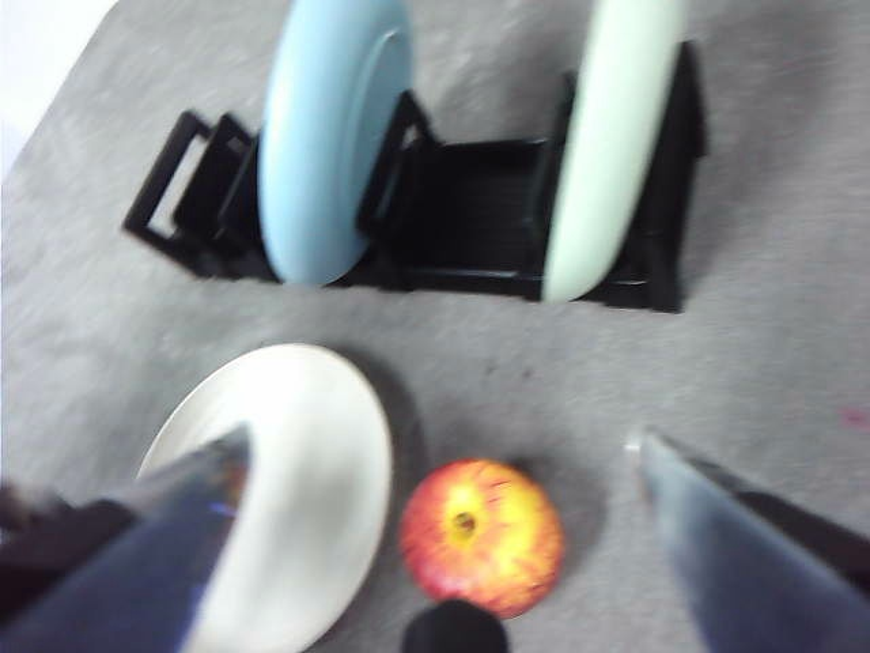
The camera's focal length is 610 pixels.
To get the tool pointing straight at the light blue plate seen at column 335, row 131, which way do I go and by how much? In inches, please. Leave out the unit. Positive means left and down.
(2, -2)

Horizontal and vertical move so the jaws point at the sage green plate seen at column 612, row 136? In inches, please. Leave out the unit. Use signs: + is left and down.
(-2, -2)

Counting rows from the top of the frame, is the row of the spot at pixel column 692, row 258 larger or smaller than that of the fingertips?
smaller

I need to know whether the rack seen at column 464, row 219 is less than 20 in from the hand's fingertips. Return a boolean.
true

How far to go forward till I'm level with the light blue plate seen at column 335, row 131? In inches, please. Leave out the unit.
8

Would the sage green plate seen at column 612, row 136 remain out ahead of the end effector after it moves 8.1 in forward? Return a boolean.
false

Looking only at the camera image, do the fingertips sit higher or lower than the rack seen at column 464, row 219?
lower

